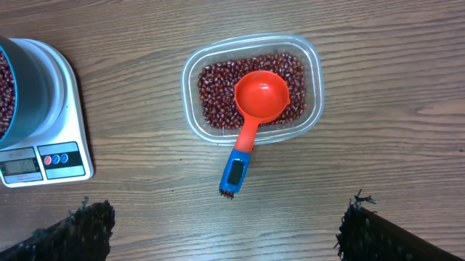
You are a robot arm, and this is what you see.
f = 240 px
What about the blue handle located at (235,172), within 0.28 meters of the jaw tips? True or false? True
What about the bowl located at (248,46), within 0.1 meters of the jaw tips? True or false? False
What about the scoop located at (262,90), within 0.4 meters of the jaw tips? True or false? True
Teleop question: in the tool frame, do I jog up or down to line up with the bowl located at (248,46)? Up
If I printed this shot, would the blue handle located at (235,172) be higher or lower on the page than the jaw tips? Higher
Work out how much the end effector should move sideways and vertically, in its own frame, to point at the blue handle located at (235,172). Right: 0.004 meters; down: 0.078 meters
